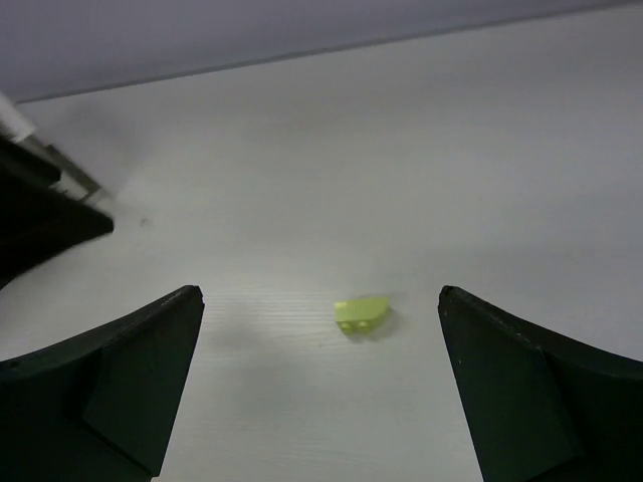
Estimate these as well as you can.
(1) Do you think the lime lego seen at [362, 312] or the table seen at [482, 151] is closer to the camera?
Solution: lime lego
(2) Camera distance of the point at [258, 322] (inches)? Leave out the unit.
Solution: 15.4
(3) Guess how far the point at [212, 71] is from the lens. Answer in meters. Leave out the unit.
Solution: 0.600
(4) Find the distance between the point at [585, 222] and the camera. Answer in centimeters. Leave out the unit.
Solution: 36.6
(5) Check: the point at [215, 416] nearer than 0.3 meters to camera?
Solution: no
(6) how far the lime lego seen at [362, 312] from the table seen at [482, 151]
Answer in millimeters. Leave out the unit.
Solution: 227
